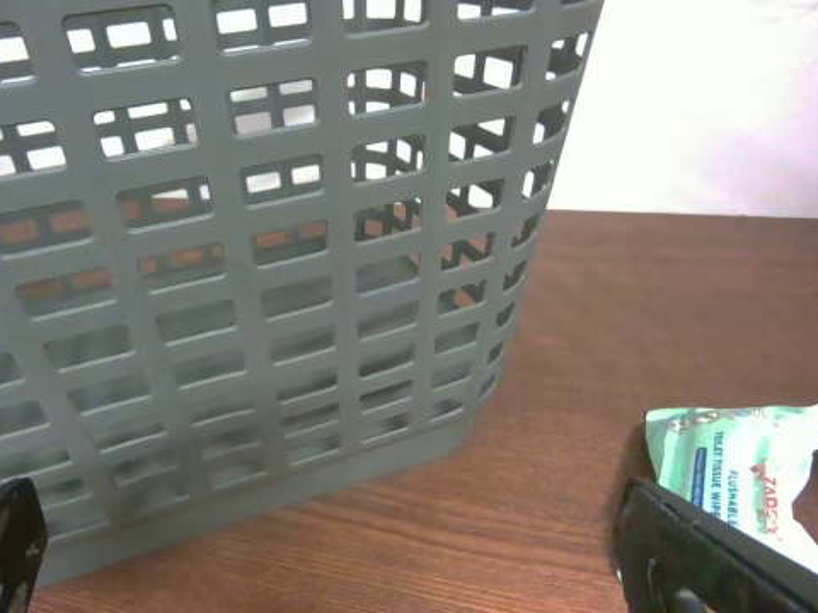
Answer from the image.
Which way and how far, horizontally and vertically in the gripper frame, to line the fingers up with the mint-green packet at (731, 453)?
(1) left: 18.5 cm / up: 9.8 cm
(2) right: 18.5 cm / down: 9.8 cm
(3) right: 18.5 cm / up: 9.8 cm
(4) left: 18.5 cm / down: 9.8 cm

(2)

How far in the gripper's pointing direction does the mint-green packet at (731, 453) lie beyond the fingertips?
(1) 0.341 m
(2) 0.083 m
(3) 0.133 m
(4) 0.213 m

(3)

